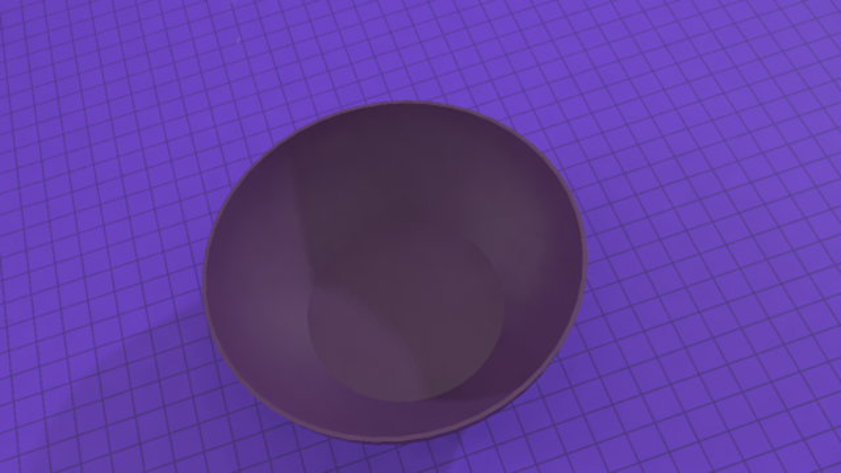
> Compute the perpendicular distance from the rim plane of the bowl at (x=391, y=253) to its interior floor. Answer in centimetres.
4.0
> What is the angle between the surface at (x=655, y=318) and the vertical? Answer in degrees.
90
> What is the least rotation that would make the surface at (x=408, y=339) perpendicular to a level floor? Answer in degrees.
90
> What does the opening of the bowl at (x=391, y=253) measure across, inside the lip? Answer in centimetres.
12.1
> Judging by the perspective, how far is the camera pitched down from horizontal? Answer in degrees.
59
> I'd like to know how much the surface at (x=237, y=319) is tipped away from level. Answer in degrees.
61
